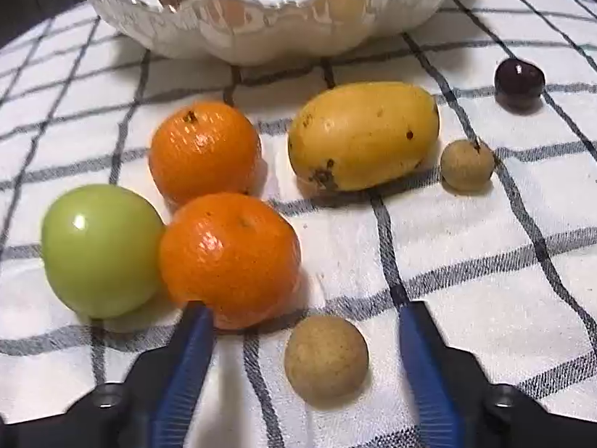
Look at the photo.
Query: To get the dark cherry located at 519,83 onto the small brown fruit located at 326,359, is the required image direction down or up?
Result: down
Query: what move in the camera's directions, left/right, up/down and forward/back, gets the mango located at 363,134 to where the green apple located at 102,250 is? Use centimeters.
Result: 8.6 cm to the left; 4.1 cm down; 3.9 cm back
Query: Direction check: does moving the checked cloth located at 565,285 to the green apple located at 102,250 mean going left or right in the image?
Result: left
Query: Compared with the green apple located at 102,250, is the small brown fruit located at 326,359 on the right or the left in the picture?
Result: right
